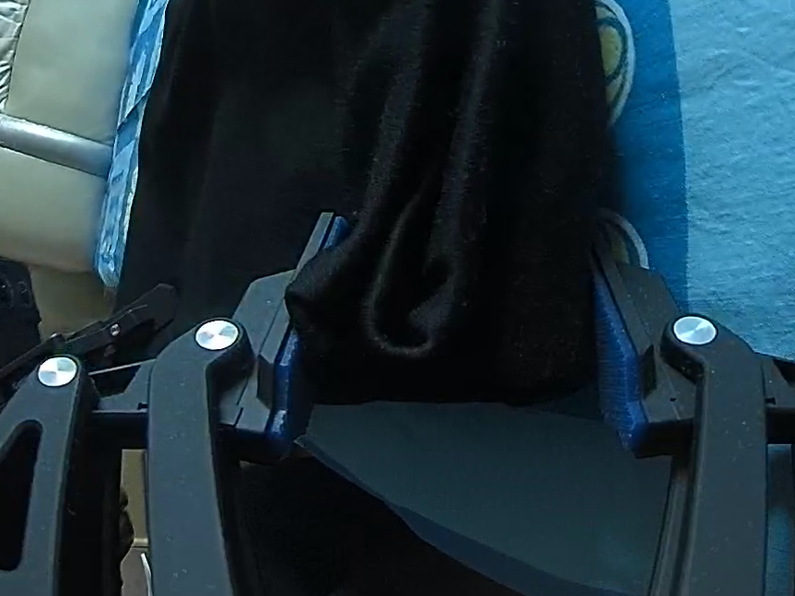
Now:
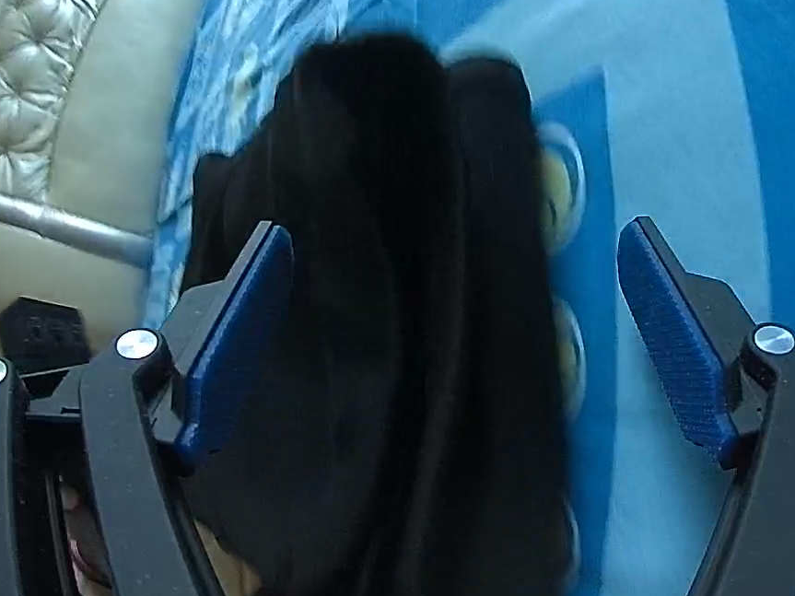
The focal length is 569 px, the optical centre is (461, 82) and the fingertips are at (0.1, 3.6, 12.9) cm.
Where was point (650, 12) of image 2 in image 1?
out of view
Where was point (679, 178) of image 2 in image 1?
out of view
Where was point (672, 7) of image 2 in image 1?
out of view
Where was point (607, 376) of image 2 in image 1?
[661, 50]
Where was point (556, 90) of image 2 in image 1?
out of view
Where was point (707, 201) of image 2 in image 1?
out of view
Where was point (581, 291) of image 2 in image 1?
out of view
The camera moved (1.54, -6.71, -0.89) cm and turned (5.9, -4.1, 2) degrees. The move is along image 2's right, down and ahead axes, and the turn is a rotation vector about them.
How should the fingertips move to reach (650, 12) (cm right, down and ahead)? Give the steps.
Same point in image 1: out of view, so can't triangulate
Estimated depth ≈ 14.5 cm
Right of the camera ≈ 5.1 cm
Down from the camera ≈ -1.9 cm
From the fingertips = (right, down, depth) - fingertips = (5.1, -1.9, 14.5) - (0.1, 3.6, 12.9) = (5.0, -5.5, 1.6) cm
Between the fingers? no
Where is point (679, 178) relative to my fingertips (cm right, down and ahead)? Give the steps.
Same point in image 1: out of view, so can't triangulate
Estimated depth ≈ 12.3 cm
Right of the camera ≈ 5.0 cm
Down from the camera ≈ 2.2 cm
From the fingertips = (right, down, depth) - fingertips = (5.0, 2.2, 12.3) - (0.1, 3.6, 12.9) = (4.9, -1.4, -0.6) cm
Between the fingers? maybe
